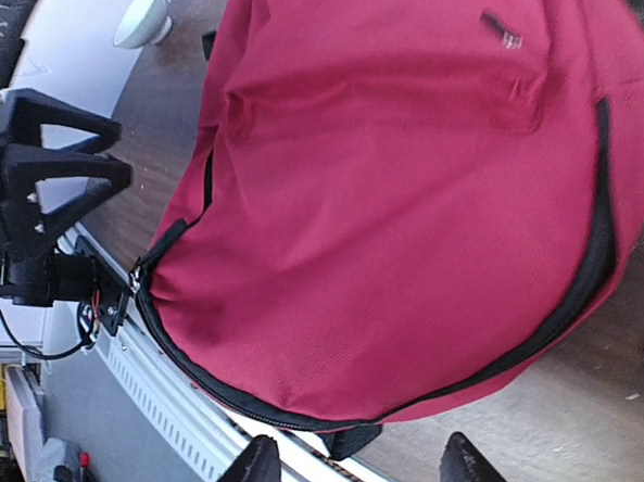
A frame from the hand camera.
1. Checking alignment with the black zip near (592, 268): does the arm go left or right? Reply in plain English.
Going by the photo, right.
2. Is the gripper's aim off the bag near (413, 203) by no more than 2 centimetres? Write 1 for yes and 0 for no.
0
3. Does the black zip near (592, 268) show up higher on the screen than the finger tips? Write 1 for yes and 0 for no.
1.
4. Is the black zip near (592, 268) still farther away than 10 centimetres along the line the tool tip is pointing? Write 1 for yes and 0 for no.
0
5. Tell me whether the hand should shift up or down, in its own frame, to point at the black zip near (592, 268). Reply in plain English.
Move up.
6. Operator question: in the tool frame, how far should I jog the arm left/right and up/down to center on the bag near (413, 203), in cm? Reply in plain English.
Move the gripper 2.9 centimetres to the right and 3.6 centimetres up.
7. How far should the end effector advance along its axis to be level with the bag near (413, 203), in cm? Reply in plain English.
The bag near (413, 203): 12.0 centimetres.
